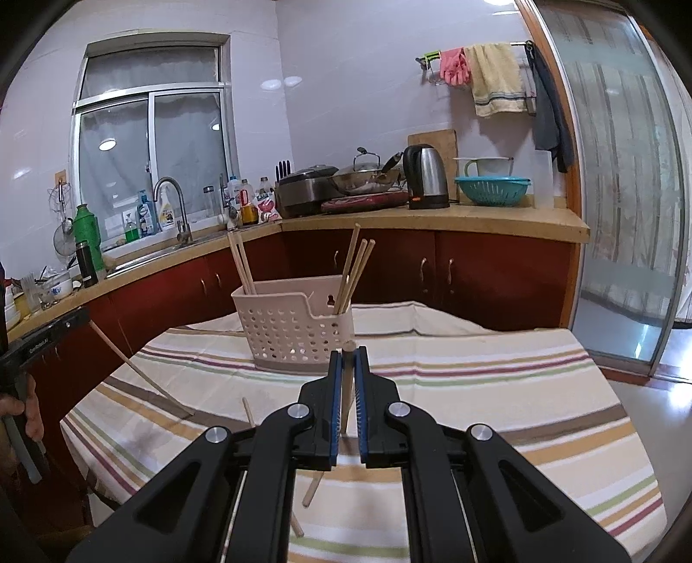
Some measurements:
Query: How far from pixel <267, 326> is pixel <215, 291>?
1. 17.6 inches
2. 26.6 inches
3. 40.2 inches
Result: 2. 26.6 inches
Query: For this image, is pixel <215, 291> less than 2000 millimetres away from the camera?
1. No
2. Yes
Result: 2. Yes
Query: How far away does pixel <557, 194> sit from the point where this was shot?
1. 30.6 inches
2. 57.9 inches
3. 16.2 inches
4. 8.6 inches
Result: 1. 30.6 inches
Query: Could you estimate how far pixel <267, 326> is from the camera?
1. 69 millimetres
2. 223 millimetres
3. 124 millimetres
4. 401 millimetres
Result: 4. 401 millimetres
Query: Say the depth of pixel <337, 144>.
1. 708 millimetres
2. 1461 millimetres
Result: 2. 1461 millimetres
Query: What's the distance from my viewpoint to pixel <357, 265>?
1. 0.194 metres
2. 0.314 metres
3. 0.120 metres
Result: 2. 0.314 metres
